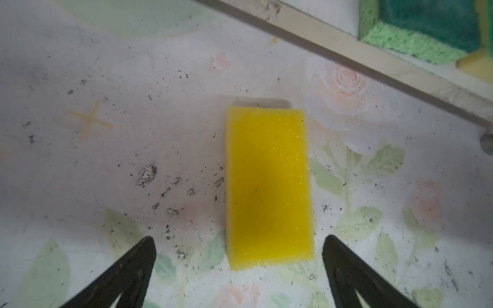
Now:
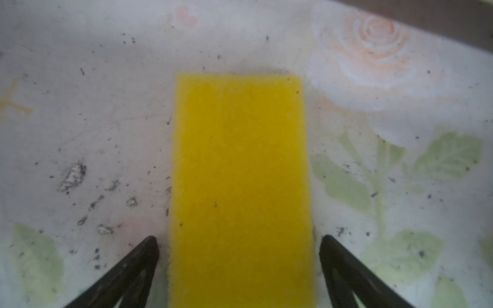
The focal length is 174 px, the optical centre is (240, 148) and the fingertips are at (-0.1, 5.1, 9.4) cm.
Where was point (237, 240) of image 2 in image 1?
[267, 213]
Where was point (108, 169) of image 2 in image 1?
[173, 168]
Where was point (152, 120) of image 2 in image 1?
[202, 134]
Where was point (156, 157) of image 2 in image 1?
[206, 160]
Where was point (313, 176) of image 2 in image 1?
[309, 172]
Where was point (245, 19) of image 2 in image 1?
[264, 65]
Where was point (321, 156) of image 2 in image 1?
[313, 159]
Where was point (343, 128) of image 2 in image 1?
[326, 141]
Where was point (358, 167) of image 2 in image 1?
[335, 166]
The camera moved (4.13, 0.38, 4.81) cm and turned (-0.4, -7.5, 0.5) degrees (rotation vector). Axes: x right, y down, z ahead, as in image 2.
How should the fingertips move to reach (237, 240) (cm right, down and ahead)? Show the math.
Match in image 1: (267, 213)
Lens distortion: small
With the camera's turn undone = (267, 213) rotated by (0.4, 7.5, -0.5) degrees = (291, 213)
Disparity in x = 291 - 237 = 54 px
Pixels from centre = 291 - 240 = 51 px
Depth = (focal length × move right - pixels from centre × move ahead) / disparity = (174 × 4.13 - 51 × 4.81) / 54 = (718.62 - 245.31) / 54 = 473.31 / 54 = 8.8 cm
Right of the camera ≈ -0.1 cm
Down from the camera ≈ 4.3 cm
From the fingertips = (right, down, depth) - fingertips = (-0.1, 4.3, 8.8) - (-0.1, 5.1, 9.4) = (0.0, -0.8, -0.6) cm
Between the fingers? yes
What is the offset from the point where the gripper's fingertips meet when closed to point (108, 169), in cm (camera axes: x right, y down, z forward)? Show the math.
Match in image 1: (173, 168)
Lens distortion: small
With the camera's turn undone = (173, 168) rotated by (0.4, 7.5, -0.5) degrees = (198, 166)
Disparity in x = 198 - 108 = 90 px
Pixels from centre = 198 - 240 = -42 px
Depth = (focal length × move right - pixels from centre × move ahead) / disparity = (174 × 4.13 - (-42) × 4.81) / 90 = (718.62 - (-202.02)) / 90 = 920.64 / 90 = 10.2 cm
Right of the camera = (x - centre x) × depth / focal length = (108 - 240) × 10.2 / 174 = -7.7 cm
Down from the camera = (y - centre y) × depth / focal length = (169 - 148) × 10.2 / 174 = 1.2 cm
From the fingertips = (right, down, depth) - fingertips = (-7.7, 1.2, 10.2) - (-0.1, 5.1, 9.4) = (-7.6, -3.9, 0.8) cm
Between the fingers? no
